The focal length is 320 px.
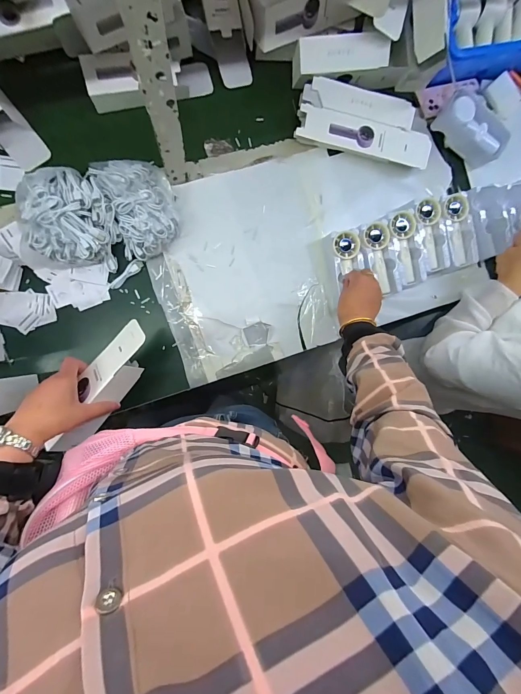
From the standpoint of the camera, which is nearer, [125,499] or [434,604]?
[434,604]

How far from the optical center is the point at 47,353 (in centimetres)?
64.2

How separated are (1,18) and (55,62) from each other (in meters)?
0.087

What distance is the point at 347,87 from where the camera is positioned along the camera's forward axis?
655 millimetres

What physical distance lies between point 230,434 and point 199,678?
260 millimetres

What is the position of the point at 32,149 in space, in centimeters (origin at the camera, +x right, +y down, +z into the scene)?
(-44.8, -39.0, 63.1)

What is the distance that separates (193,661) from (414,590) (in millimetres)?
109

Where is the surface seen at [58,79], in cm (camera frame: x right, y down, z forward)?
(-40.5, -53.7, 64.3)

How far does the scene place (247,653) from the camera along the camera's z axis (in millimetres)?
143

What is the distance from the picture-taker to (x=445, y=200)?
2.276 ft

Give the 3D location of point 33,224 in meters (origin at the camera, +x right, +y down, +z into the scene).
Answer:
(-0.397, -0.215, 0.561)

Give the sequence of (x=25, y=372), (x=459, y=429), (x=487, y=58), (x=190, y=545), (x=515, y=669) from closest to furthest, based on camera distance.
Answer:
(x=515, y=669) → (x=190, y=545) → (x=25, y=372) → (x=487, y=58) → (x=459, y=429)

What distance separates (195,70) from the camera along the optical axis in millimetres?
663

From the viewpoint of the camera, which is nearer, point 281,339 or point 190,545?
point 190,545

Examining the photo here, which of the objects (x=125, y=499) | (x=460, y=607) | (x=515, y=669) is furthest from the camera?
(x=125, y=499)

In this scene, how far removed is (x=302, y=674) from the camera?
0.444 ft

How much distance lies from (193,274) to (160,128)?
0.840ft

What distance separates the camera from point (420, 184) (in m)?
0.738

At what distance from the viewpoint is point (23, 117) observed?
2.079ft

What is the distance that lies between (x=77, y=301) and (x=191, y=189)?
32.2 centimetres

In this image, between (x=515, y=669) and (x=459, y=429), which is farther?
(x=459, y=429)

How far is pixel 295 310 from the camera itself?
69.8 cm

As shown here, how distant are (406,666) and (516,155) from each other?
1067 mm
